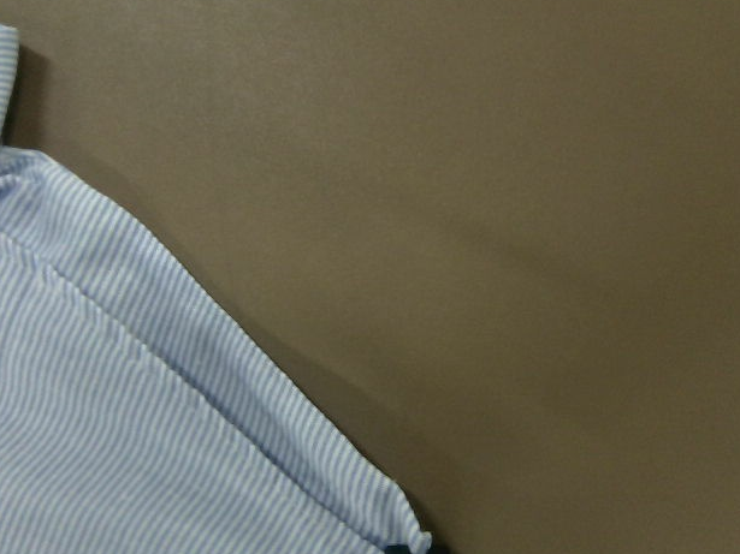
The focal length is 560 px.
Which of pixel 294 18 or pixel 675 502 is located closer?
pixel 675 502

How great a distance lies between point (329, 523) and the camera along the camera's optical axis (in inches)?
6.19

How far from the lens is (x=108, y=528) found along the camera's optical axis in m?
0.169

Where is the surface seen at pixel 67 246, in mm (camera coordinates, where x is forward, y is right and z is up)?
(173, -94, 9)

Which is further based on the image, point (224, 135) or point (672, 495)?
point (224, 135)

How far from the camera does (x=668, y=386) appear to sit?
5.98 inches

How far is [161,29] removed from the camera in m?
0.179

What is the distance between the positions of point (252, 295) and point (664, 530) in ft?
0.439

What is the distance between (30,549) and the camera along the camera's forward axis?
0.173 m

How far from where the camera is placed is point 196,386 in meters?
0.171

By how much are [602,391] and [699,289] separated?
0.038 metres

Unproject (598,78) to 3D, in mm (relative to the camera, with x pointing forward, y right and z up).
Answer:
(159, 65, 57)

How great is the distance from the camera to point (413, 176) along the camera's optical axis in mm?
165

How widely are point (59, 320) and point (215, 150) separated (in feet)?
0.234

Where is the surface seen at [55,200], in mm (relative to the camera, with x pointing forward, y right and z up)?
(175, -99, 24)

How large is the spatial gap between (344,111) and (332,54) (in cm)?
1.8

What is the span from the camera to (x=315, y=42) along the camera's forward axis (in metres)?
0.172

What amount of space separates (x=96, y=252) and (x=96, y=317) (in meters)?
0.020

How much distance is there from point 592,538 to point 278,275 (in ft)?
0.381

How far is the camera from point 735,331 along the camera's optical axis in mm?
150
